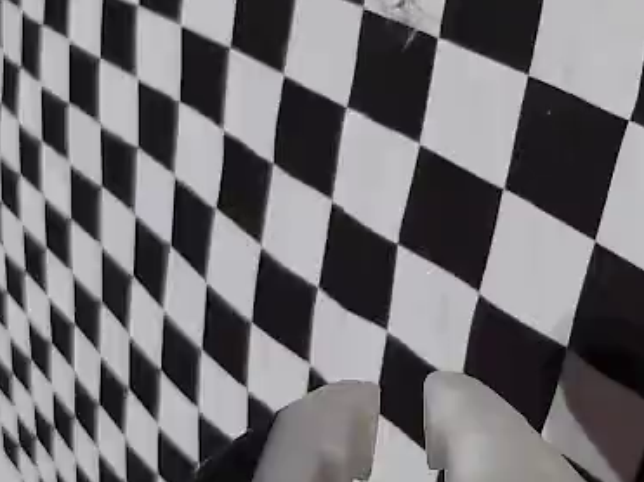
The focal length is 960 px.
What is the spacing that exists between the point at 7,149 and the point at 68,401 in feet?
0.309

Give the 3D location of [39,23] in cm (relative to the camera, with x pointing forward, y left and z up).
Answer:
(28.6, 9.1, 7.0)

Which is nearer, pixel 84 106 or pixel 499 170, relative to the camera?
pixel 499 170

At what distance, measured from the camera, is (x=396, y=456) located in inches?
7.71

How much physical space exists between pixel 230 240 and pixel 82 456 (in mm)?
153

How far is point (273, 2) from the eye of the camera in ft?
0.636

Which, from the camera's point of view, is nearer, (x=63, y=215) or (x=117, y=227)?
(x=117, y=227)

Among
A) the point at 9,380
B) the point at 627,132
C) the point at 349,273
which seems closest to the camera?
the point at 627,132

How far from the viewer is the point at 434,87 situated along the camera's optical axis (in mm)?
164

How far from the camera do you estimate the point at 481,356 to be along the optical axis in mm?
169

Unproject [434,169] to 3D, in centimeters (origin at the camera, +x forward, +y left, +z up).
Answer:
(16.8, -2.0, 1.3)

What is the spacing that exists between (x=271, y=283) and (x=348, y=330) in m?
0.025

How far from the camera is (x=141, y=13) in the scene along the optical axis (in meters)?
0.235

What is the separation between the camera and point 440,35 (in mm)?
161

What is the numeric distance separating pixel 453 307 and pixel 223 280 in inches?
2.96

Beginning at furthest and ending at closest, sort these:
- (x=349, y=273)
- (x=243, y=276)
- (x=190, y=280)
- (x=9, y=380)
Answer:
(x=9, y=380)
(x=190, y=280)
(x=243, y=276)
(x=349, y=273)

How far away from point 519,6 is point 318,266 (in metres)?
0.076

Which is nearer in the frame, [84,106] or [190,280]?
[190,280]

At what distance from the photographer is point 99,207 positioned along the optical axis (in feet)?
0.917

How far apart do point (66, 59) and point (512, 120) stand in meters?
0.167

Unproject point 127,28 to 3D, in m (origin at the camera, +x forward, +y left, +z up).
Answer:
(0.242, 0.051, 0.056)

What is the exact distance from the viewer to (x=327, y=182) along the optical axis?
192mm

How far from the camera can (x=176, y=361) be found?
25.9 cm
